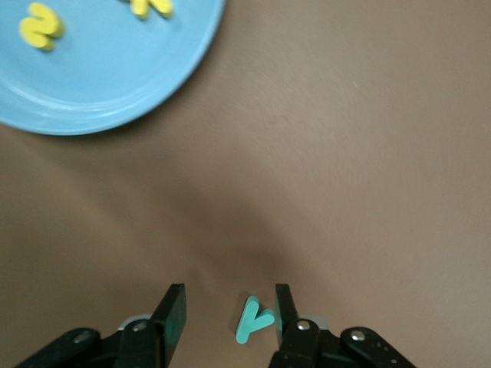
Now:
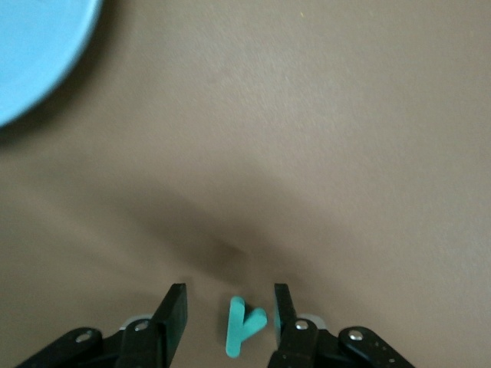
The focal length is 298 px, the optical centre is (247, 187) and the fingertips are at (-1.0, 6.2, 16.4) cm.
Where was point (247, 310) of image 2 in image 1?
[261, 307]
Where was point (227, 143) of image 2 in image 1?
[272, 174]
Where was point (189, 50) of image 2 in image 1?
[260, 94]
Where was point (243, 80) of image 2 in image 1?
[297, 126]
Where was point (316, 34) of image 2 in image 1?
[363, 101]
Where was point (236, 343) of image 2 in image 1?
[246, 334]
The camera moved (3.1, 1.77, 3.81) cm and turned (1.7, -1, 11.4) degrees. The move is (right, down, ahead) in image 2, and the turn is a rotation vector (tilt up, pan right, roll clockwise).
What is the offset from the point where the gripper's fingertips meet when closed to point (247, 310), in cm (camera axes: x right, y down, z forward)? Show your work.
In image 1: (261, 307)
Lens distortion: small
Without the rotation = (261, 307) rotated by (-1.7, 1, -11.4) degrees = (291, 312)
Shift in x = 291 - 247 = 44 px
Pixels from centre = 291 - 247 = 44 px
Depth = (focal length * move right - pixels from centre * move ahead) / shift = (298 * 3.1 - 44 * 3.81) / 44 = (923.8 - 167.64) / 44 = 756.16 / 44 = 17.2 cm
Right of the camera = (x - centre x) * depth / focal length = (247 - 247) * 17.2 / 298 = 0.0 cm
Down from the camera = (y - centre y) * depth / focal length = (310 - 187) * 17.2 / 298 = 7.1 cm
Offset = (right, down, depth) - fingertips = (0.0, 7.1, 17.2) - (-1.0, 6.2, 16.4) = (1.0, 0.9, 0.8) cm
Between the fingers? maybe
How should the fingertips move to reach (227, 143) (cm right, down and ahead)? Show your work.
In image 1: (272, 174)
Lens distortion: small
Without the rotation = (272, 174) rotated by (-1.7, 1, -11.4) degrees = (275, 178)
Shift in x = 275 - 227 = 48 px
Pixels from centre = 275 - 247 = 28 px
Depth = (focal length * move right - pixels from centre * move ahead) / shift = (298 * 3.1 - 28 * 3.81) / 48 = (923.8 - 106.68) / 48 = 817.12 / 48 = 17.0 cm
Right of the camera = (x - centre x) * depth / focal length = (227 - 247) * 17.0 / 298 = -1.1 cm
Down from the camera = (y - centre y) * depth / focal length = (143 - 187) * 17.0 / 298 = -2.5 cm
Offset = (right, down, depth) - fingertips = (-1.1, -2.5, 17.0) - (-1.0, 6.2, 16.4) = (-0.1, -8.7, 0.6) cm
Between the fingers? no
